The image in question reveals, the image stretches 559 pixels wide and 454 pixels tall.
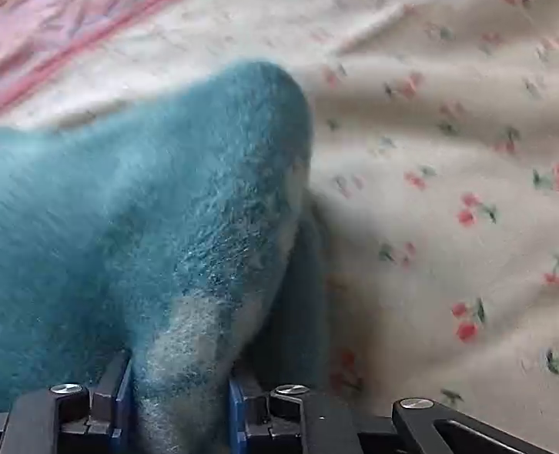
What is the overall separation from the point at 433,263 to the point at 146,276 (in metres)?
0.107

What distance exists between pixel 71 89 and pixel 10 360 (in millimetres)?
345

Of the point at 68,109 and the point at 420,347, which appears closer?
the point at 420,347

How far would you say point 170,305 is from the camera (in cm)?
12.9

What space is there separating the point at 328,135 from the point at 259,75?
90mm

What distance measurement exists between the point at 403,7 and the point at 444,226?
0.500 feet

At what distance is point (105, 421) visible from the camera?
0.089m

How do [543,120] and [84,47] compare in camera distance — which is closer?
[543,120]

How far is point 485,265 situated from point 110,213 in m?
0.124

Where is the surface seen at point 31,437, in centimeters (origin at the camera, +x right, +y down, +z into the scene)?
(-3.4, 3.0, 7.1)

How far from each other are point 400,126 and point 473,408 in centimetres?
13.3

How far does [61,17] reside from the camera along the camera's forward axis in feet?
1.833

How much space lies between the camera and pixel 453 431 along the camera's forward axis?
0.275ft

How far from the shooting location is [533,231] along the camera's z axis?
0.187 metres

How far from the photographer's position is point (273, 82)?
0.183 m

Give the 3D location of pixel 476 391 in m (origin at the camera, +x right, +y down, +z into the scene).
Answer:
(0.061, 0.049, 0.163)

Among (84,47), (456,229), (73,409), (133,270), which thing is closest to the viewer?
(73,409)

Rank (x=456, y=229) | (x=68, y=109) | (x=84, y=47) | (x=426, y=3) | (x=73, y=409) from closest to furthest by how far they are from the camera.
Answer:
(x=73, y=409)
(x=456, y=229)
(x=426, y=3)
(x=68, y=109)
(x=84, y=47)

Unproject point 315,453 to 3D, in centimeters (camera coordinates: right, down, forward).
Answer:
(0.6, 3.2, 7.7)

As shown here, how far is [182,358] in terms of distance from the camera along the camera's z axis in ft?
0.378

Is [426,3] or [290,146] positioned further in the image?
[426,3]

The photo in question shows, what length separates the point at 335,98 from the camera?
27.5 cm

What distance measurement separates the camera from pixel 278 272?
139mm
